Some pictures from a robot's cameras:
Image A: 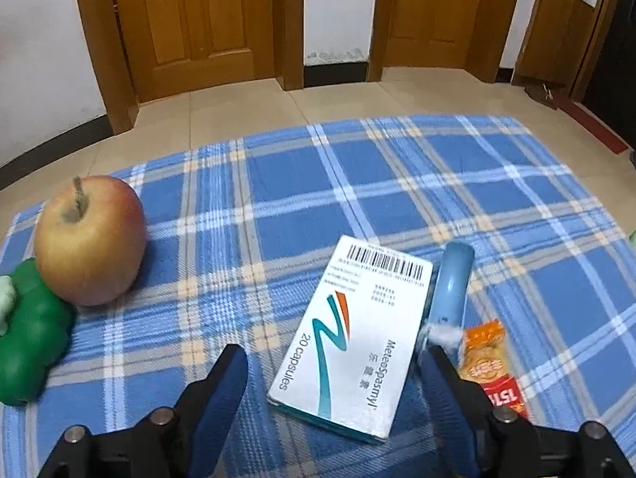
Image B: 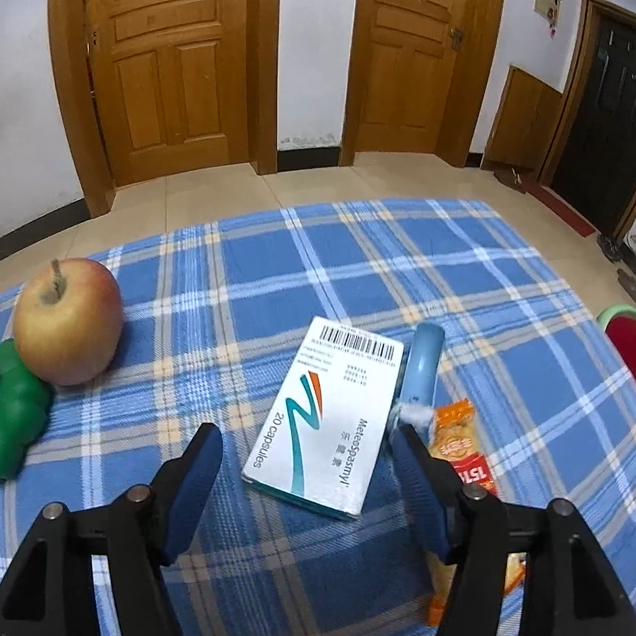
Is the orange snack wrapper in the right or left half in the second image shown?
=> Right
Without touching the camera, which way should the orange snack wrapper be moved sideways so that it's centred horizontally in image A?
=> Left
